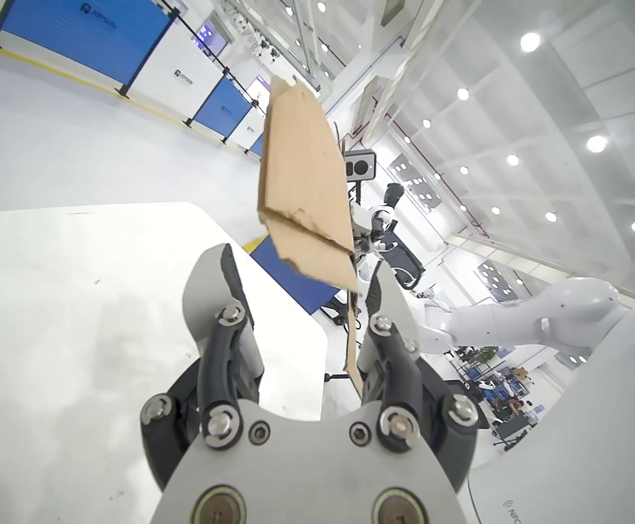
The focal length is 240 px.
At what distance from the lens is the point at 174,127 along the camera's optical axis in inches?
128.49

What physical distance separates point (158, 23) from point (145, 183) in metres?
2.06

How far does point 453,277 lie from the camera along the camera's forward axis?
600.8cm

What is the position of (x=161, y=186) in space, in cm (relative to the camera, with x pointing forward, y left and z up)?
(199.2, 126.5, 70.2)

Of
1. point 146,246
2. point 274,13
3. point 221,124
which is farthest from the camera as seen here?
point 274,13

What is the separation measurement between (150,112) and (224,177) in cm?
118.0

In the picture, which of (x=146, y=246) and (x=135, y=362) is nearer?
(x=135, y=362)

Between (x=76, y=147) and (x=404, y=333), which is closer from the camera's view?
(x=404, y=333)

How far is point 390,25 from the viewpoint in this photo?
3.62 m

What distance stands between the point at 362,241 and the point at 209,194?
9.149 ft

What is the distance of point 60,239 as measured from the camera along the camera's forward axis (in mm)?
318

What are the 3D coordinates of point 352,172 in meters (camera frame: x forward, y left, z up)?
(0.303, -0.056, 0.123)

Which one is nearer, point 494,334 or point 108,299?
point 108,299

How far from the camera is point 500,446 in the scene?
4320 millimetres

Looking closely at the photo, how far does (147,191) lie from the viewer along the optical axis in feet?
5.88

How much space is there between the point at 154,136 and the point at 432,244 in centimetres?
622.2

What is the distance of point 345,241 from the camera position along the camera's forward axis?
6.34 inches

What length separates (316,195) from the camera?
0.15 meters

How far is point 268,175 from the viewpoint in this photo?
0.12 metres

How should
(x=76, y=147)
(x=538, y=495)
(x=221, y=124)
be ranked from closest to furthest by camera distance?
(x=538, y=495) → (x=76, y=147) → (x=221, y=124)

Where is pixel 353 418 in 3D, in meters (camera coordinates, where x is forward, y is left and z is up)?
(0.063, -0.012, -0.040)

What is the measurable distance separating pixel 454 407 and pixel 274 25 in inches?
305.13

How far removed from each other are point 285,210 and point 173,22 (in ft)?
12.74
